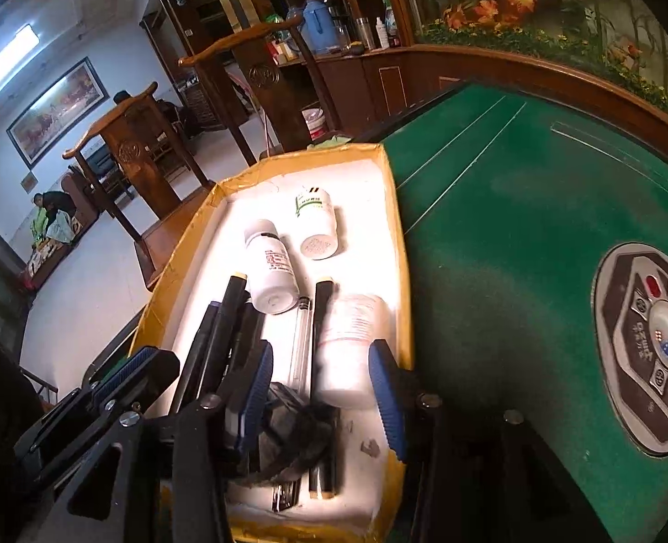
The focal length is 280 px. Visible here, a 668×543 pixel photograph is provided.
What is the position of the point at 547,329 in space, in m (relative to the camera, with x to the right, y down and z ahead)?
(0.145, 0.038, 0.146)

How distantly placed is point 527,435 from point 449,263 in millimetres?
158

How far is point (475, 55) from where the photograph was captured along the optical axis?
31.24 inches

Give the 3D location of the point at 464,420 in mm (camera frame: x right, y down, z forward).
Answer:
(39, 44, 68)

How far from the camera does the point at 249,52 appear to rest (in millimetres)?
695

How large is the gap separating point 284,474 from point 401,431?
8.2 centimetres

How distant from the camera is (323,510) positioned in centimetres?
11.4

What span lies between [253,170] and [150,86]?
3.176 feet

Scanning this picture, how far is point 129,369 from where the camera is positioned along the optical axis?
0.385 feet

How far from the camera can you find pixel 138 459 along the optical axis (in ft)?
0.15

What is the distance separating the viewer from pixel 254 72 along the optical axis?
746 millimetres

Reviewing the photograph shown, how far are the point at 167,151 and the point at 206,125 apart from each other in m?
0.96

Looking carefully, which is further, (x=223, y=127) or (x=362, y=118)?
(x=223, y=127)

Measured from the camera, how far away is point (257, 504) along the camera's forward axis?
0.394 ft

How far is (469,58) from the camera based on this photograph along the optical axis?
0.83 meters

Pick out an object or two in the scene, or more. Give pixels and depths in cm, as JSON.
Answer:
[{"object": "tray", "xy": [396, 222], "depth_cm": 16.9}, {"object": "white bottle", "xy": [350, 345], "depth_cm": 13.6}]

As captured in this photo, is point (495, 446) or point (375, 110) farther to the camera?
point (375, 110)

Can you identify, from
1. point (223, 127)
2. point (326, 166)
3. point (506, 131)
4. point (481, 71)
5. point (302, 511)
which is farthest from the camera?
point (223, 127)
